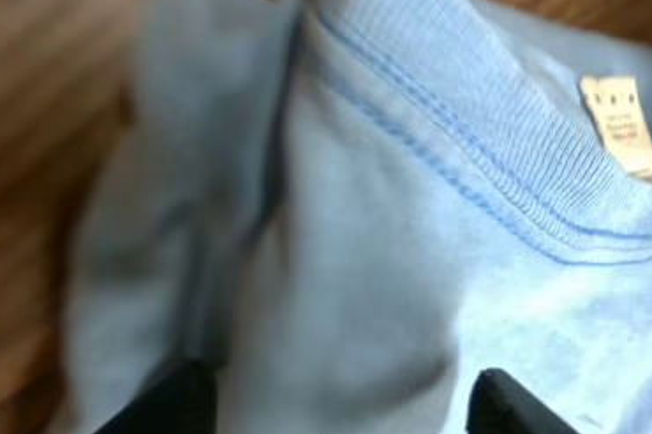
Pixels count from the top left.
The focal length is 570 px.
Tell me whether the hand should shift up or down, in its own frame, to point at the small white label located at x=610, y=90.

up

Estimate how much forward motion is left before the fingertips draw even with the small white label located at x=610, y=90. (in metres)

0.092 metres

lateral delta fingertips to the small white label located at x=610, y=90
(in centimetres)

right by 7.7 centimetres

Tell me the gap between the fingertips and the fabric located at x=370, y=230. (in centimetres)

5.5 centimetres

